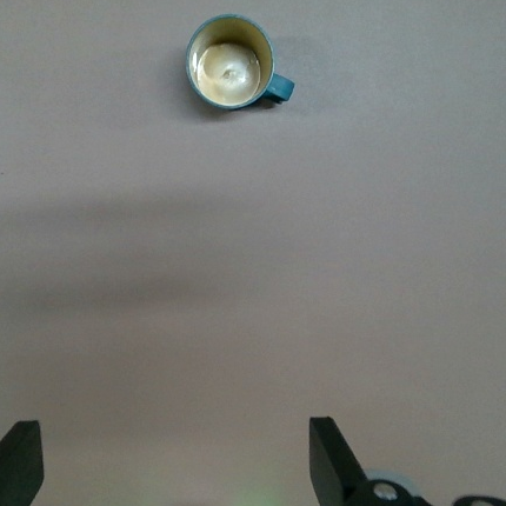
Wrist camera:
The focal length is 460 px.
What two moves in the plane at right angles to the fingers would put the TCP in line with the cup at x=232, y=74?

Right 42 millimetres and up 226 millimetres.

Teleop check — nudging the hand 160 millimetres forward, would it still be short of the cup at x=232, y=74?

Yes.

